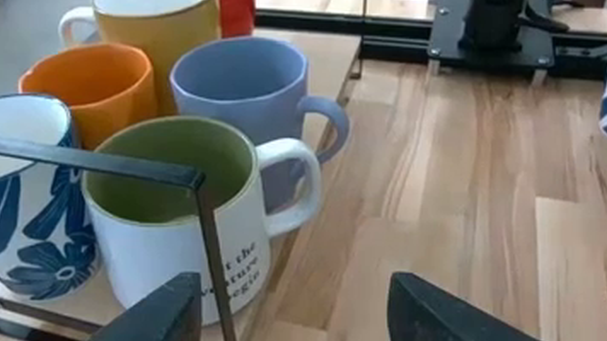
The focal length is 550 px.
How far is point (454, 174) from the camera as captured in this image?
493 mm

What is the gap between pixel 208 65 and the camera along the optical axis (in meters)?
0.382

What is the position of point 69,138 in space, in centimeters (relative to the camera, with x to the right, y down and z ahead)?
(-12.8, -1.7, 29.3)

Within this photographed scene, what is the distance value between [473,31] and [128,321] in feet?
1.988

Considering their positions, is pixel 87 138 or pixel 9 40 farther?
pixel 9 40

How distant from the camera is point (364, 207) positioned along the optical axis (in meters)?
0.463

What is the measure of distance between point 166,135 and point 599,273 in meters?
0.315

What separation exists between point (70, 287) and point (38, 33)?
286.4 centimetres

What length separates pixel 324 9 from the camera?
2.497 feet

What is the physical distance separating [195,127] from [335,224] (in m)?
0.167

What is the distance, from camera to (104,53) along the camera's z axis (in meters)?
0.384

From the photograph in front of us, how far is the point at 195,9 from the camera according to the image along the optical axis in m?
0.390

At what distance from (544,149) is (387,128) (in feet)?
0.460

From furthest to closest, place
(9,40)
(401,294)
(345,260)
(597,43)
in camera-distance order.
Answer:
(9,40), (597,43), (345,260), (401,294)

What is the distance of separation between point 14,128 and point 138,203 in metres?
0.086

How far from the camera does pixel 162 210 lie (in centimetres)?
28.6

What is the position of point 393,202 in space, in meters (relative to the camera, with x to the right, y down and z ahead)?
(0.073, 0.027, 0.466)

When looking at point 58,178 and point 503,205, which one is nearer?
point 58,178

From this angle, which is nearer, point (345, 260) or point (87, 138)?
point (87, 138)

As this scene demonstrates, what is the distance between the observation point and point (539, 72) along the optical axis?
0.598 metres

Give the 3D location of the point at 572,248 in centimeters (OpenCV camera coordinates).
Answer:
(19.8, 5.8, 42.4)

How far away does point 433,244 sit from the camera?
16.88 inches

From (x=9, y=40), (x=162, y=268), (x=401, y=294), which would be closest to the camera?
(x=401, y=294)
